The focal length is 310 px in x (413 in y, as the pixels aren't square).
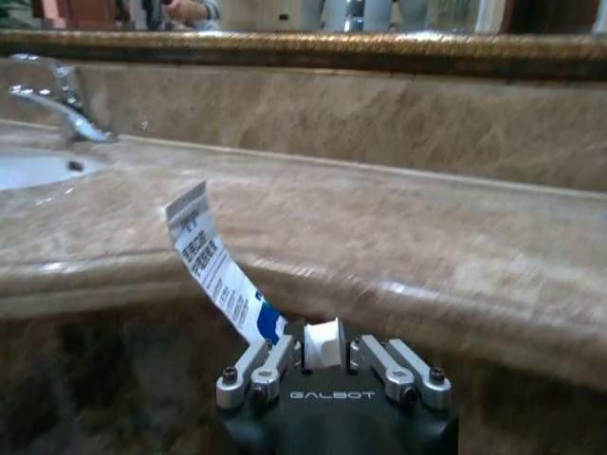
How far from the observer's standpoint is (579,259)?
30.2cm

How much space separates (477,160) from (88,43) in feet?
2.84

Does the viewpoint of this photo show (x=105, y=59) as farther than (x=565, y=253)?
Yes

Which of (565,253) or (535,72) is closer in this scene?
(565,253)

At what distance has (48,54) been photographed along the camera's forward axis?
763mm

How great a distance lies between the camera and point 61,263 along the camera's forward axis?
26.3 cm

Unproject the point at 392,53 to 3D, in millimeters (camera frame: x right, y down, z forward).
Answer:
(151, -238, 540)

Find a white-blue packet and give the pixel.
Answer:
(215,264)

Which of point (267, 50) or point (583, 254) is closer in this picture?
point (583, 254)

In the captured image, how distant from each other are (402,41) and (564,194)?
33.2 cm

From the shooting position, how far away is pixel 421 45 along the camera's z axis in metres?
0.52

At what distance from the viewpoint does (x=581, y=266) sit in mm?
290

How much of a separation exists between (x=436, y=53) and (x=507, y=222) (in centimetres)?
26.0

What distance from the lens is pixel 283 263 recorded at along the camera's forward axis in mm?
268

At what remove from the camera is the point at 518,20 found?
3.026 feet

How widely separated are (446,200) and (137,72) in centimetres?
69.1

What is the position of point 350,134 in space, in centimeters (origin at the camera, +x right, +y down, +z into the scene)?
(8.6, -14.6, 59.9)

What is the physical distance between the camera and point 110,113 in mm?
755
